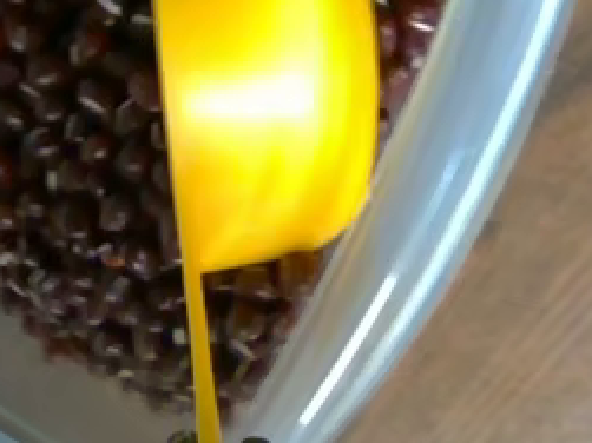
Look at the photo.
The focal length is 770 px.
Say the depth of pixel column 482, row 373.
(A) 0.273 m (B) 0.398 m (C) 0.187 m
C
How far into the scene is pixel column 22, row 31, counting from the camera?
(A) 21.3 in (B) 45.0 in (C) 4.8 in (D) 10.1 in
C
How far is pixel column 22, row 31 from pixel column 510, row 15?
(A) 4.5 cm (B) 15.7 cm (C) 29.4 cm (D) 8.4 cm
D
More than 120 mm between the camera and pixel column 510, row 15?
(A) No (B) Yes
A
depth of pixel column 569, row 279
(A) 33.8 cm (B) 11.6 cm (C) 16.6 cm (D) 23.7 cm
C
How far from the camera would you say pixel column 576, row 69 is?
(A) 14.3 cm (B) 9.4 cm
A
